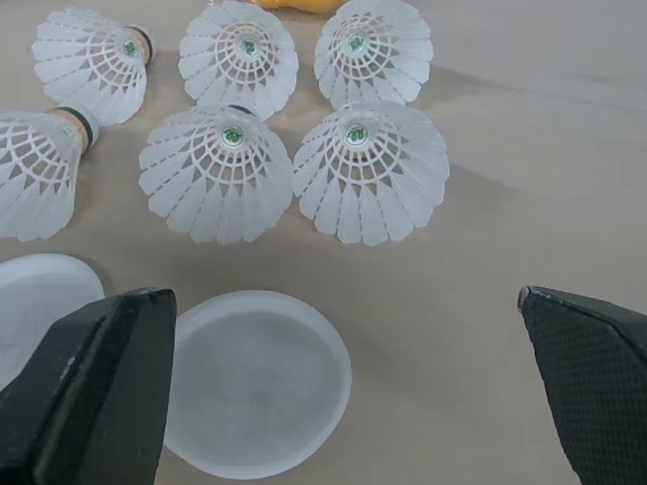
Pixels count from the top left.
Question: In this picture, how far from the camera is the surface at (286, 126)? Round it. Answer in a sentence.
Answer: I'd estimate 28 cm.

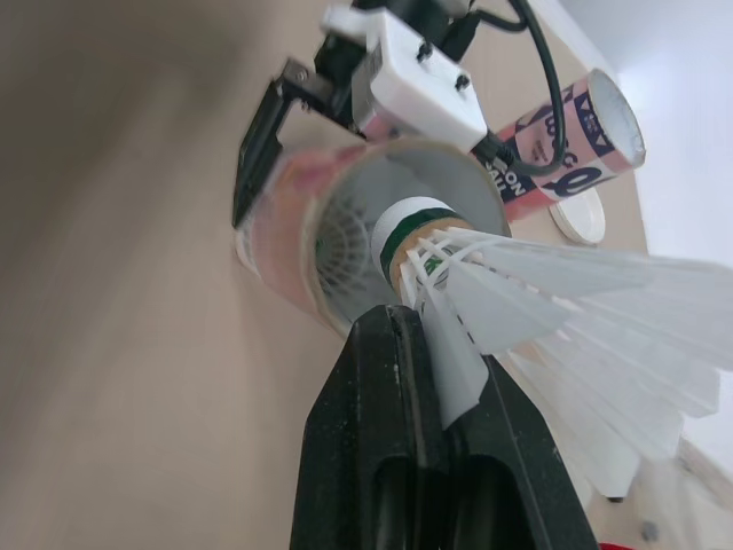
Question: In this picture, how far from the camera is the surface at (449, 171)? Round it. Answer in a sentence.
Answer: I'd estimate 14 cm.

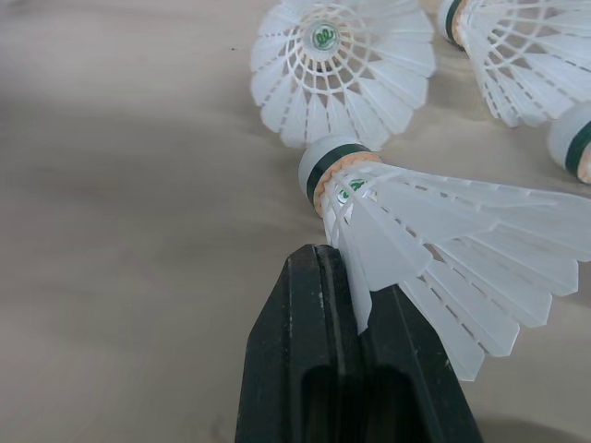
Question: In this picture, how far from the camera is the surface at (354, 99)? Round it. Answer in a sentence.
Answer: I'd estimate 15 cm.

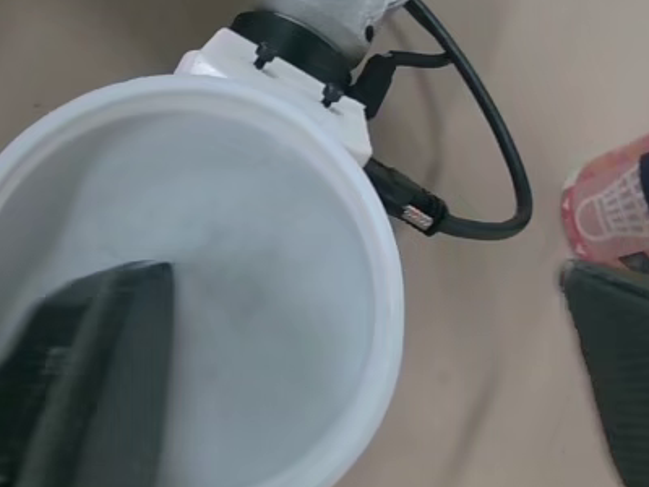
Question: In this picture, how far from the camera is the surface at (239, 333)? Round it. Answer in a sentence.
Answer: I'd estimate 10 cm.

